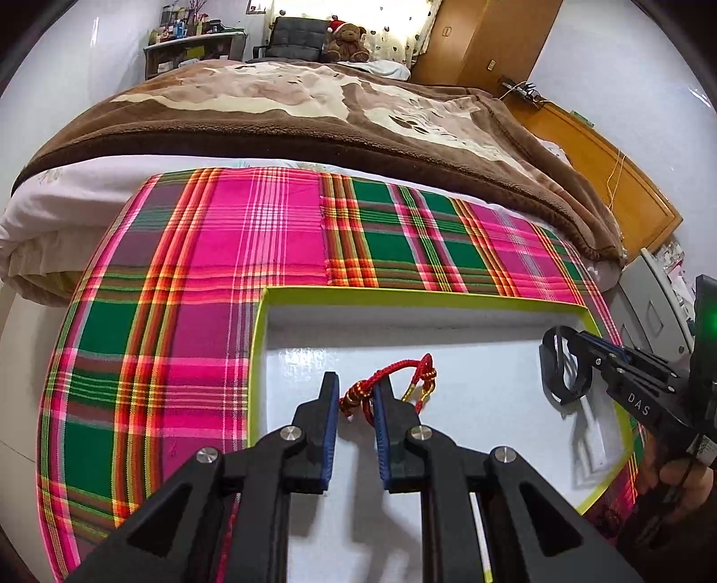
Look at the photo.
In terms of depth, which comes first from the camera: point (205,276) or point (424,281)? Answer: Should be point (205,276).
In terms of distance to the camera, which is greater: point (295,202) or point (537,281)? Answer: Point (537,281).
Is point (469,392) at a shallower depth than point (377,493)? Write 1 for yes and 0 for no. Answer: 0
what is distance between point (295,202) and point (377,493) Answer: Close to 20.9 cm.
Camera-to-point (318,323) range? Answer: I'd say 14.3 cm.
What's the as-the-crow-flies distance from point (469,392) to point (537,281)? Answer: Best guess: 17.9 cm.
What's the as-the-crow-flies distance from point (318,323) to point (205,276)? Answer: Around 8.0 cm, point to point.
